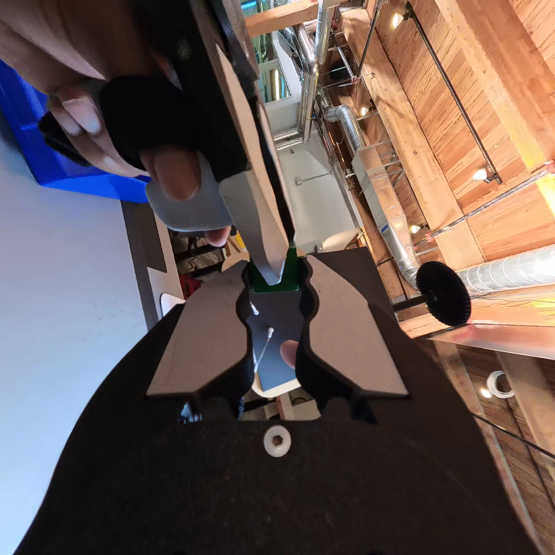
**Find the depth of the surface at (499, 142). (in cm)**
About 228.2cm

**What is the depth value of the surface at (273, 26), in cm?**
About 352.9cm

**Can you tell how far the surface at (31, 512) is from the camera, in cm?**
About 20.1cm

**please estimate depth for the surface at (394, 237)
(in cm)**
About 316.0cm

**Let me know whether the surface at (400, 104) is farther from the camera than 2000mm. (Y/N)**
Y

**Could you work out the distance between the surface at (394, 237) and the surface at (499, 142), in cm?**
About 131.4cm

